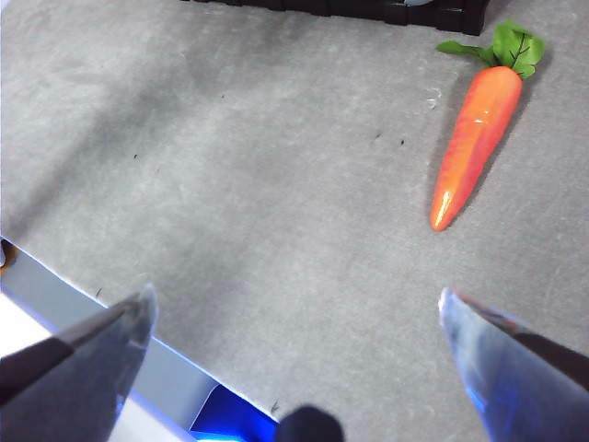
In the gripper frame, what's the up/down move from the current aim to the carrot at pixel <475, 138>?
Up 14 millimeters.
In the approach direction, what's the distance between the fingertips and the carrot at pixel <475, 138>?
~208 millimeters.
Is the carrot at pixel <475, 138> to the gripper's left or to its right?
Right.
